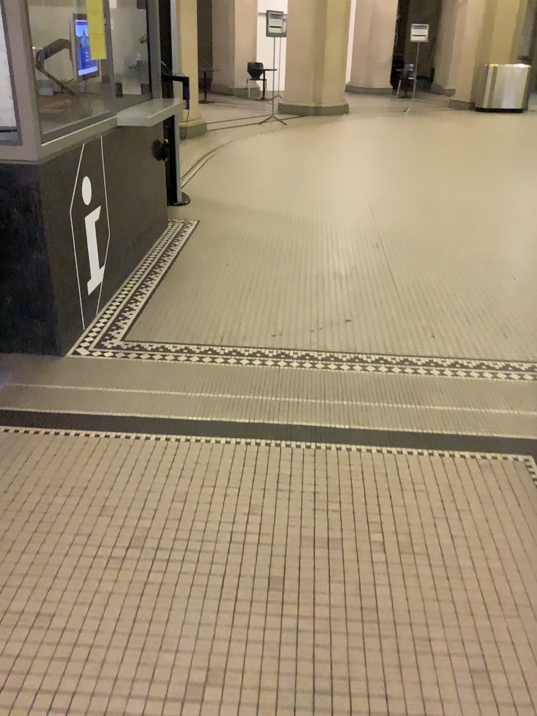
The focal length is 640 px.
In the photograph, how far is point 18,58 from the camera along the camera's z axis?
2.54 m

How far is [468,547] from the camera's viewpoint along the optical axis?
203cm

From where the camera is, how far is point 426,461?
2.46 metres

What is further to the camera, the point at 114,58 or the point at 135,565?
the point at 114,58

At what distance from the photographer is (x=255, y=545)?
2029 millimetres

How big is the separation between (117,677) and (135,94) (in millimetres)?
3932

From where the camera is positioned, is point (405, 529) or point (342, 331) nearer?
point (405, 529)

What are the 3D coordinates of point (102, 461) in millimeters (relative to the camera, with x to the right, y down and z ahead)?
(-619, 384, 2399)

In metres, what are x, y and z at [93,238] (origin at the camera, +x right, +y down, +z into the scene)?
(-0.95, -0.65, 3.46)

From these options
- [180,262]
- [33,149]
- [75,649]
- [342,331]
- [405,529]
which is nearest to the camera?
[75,649]

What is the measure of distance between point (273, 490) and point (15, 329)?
1609 mm

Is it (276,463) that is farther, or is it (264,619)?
(276,463)

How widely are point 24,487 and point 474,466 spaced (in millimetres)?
1646

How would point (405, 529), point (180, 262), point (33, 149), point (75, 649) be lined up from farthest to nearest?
point (180, 262)
point (33, 149)
point (405, 529)
point (75, 649)

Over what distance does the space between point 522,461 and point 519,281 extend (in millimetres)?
2145

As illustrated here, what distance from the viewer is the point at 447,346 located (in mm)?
3344

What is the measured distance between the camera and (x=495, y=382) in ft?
9.82

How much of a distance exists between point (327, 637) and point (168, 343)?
74.5 inches

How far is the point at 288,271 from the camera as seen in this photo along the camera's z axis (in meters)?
4.31

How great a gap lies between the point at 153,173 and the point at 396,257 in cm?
195

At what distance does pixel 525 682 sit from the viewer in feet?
5.29

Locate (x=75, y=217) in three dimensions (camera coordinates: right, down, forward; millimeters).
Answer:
(-954, -695, 3148)

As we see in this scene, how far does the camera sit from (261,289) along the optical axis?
4.01 m
